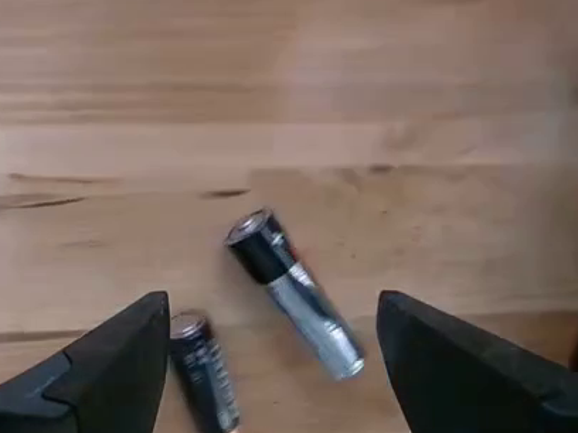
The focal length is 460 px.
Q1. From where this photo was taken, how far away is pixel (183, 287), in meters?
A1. 0.125 meters.

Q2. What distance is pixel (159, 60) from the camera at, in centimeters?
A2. 10.5 centimeters.

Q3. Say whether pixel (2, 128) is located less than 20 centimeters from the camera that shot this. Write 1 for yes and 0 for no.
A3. 1

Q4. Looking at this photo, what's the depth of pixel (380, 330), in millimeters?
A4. 108 millimeters.

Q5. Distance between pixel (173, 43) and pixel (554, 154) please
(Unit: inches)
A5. 4.0 inches.

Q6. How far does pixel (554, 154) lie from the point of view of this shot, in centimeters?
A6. 13.0 centimeters.

